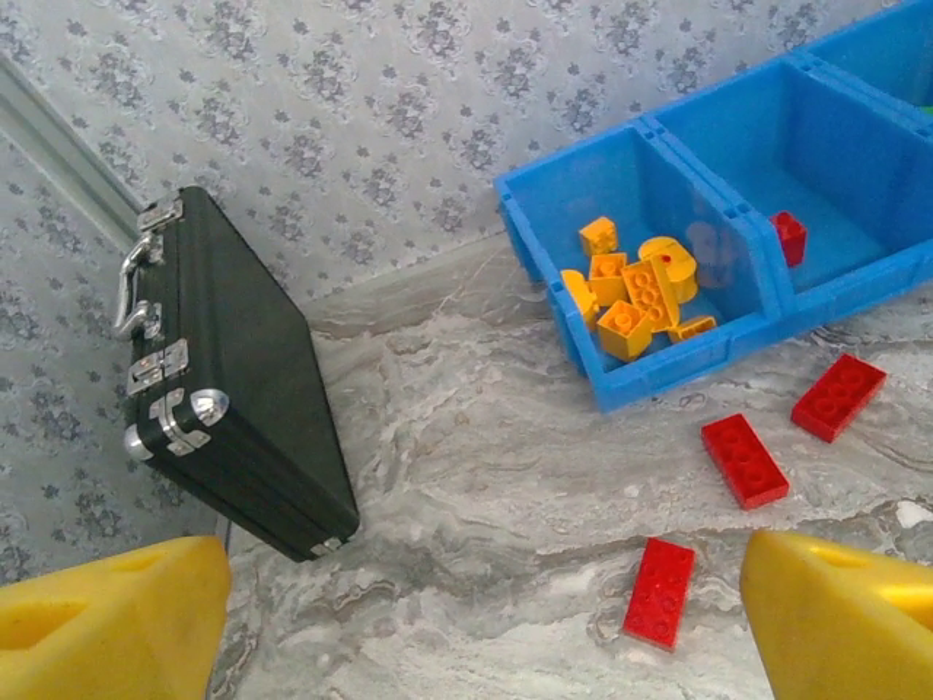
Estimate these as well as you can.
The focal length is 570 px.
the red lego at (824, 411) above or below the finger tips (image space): above
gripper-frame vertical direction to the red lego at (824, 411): down
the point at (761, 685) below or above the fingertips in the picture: below
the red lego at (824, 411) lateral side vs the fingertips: right
